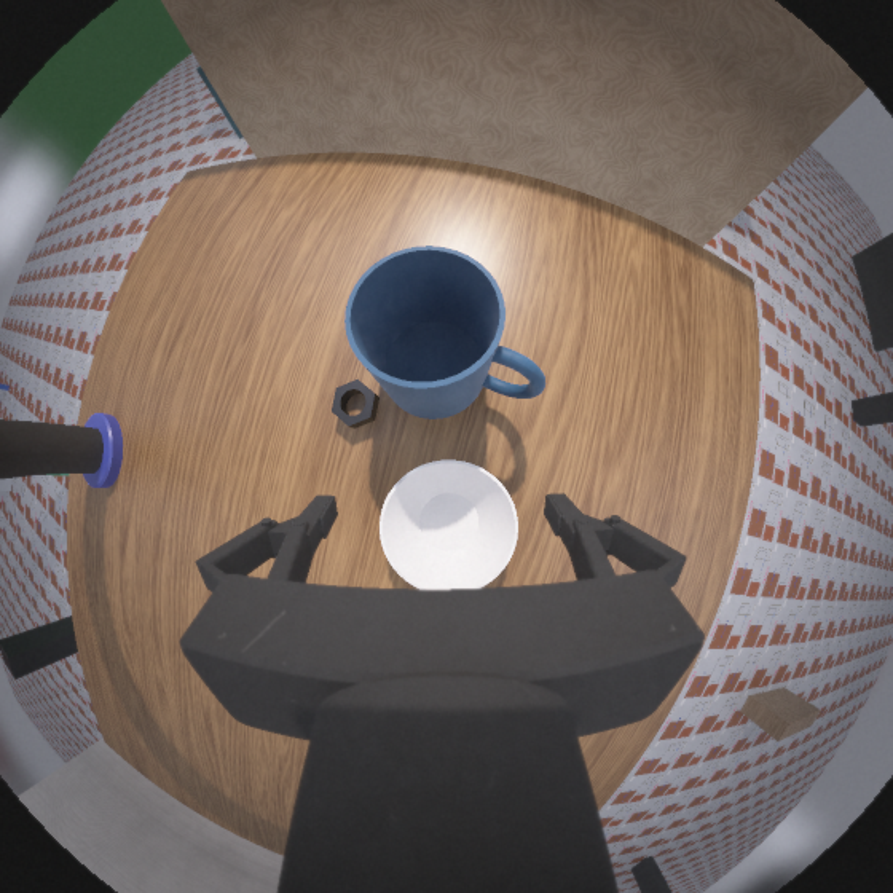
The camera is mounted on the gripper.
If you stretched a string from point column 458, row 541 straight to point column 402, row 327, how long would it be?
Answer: 173 millimetres.
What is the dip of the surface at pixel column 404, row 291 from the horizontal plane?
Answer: 90 deg.
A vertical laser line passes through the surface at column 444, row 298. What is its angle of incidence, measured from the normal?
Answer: 90 deg.
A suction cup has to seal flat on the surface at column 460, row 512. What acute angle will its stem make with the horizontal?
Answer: 90 deg.
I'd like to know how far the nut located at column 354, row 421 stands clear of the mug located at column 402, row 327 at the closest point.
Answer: 8 millimetres.
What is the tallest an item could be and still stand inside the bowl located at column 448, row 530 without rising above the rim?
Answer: 33 millimetres.
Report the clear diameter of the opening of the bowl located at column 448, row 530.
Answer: 89 millimetres.
